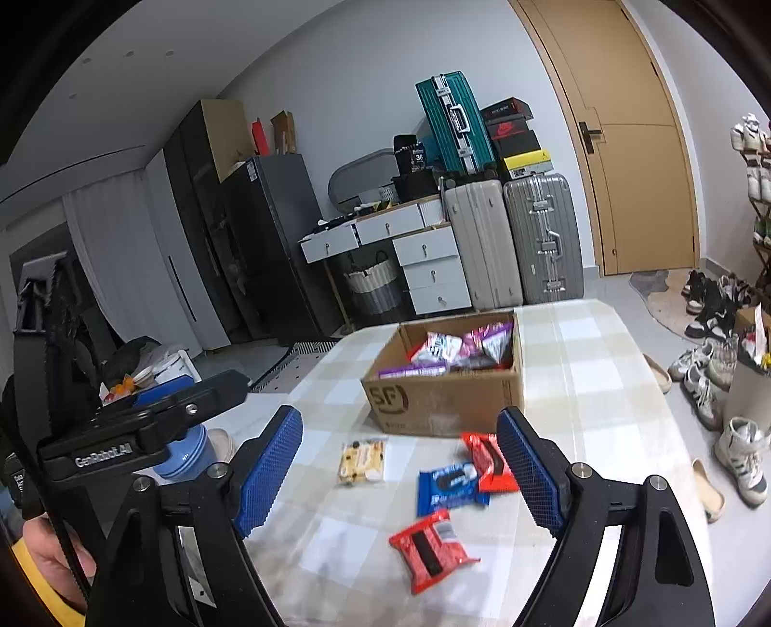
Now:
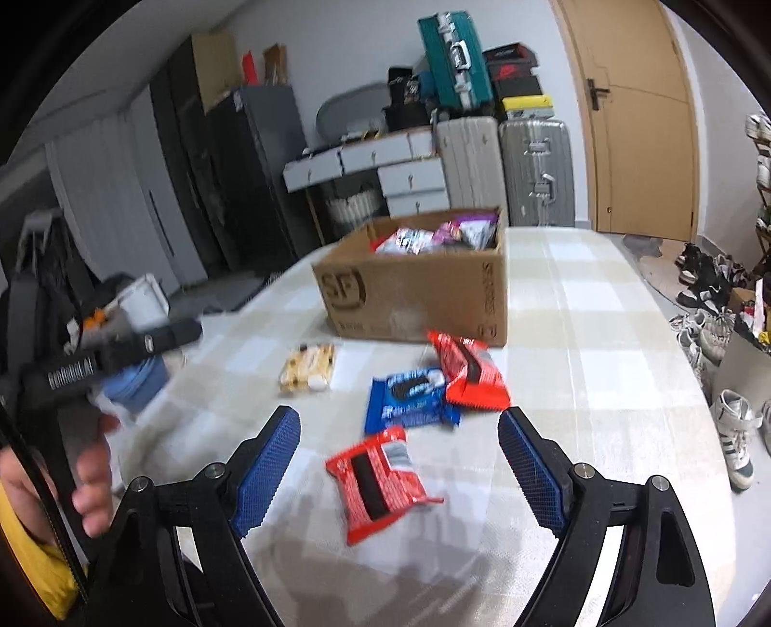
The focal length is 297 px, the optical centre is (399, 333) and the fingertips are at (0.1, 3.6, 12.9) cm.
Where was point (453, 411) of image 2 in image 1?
[484, 496]
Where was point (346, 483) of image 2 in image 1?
[410, 554]
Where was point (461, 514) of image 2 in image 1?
[492, 568]
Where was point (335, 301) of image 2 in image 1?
[381, 406]
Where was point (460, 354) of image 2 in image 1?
[488, 453]
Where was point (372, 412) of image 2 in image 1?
[422, 499]
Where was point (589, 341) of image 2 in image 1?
[591, 423]
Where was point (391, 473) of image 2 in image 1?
[443, 544]
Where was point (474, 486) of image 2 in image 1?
[501, 548]
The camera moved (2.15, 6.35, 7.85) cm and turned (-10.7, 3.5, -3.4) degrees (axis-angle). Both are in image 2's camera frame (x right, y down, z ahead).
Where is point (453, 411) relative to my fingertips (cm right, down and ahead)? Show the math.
Same point in image 1: (484, 496)
Lens distortion: too large to triangulate
Depth by eye: about 23.7 cm
Right of the camera: about 4.5 cm
Down from the camera: about 6.4 cm
Offset = (right, down, depth) - fingertips = (4.5, 6.4, 23.7) - (0.1, 3.6, 12.9) = (4.4, 2.8, 10.8) cm
If I closed now, would that point be between the fingertips? no
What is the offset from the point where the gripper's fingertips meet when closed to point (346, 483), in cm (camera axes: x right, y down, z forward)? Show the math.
Same point in image 1: (410, 554)
Lens distortion: too large to triangulate
Depth by eye: about 20.1 cm
Right of the camera: about -4.0 cm
Down from the camera: about 11.3 cm
Offset = (right, down, depth) - fingertips = (-4.0, 11.3, 20.1) - (0.1, 3.6, 12.9) = (-4.1, 7.7, 7.2) cm
If I closed now, would that point be between the fingertips? no
